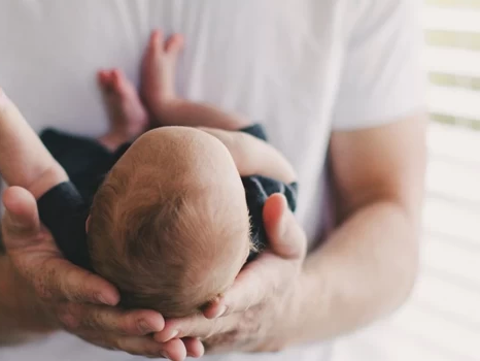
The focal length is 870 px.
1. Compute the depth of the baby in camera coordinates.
It's roughly 54.1 cm from the lens.
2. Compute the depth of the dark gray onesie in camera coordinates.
It's roughly 67.4 cm from the lens.
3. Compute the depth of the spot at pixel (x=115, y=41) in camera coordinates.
It's roughly 68.4 cm from the lens.
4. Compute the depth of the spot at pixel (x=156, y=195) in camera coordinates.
It's roughly 53.7 cm from the lens.
